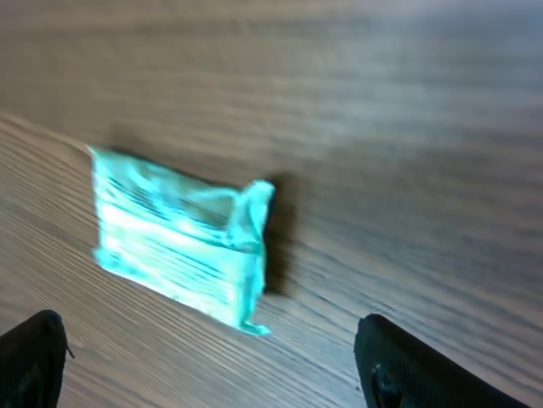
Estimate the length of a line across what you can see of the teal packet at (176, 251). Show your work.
Real size ≈ 6.7 cm
Endpoints: (168, 297), (191, 177)
Size in pixels = sqrt((191 - 168)^2 + (297 - 177)^2) = 122 px
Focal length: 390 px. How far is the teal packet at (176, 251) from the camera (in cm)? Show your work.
Depth = focal length * real size / size in pixels = 390 * 6.7 / 122 = 21.4 cm
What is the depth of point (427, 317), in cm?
17.3
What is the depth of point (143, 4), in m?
0.212
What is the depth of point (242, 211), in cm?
18.5
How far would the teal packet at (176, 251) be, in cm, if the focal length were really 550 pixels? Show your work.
Depth = focal length * real size / size in pixels = 550 * 6.7 / 122 = 30.2 cm
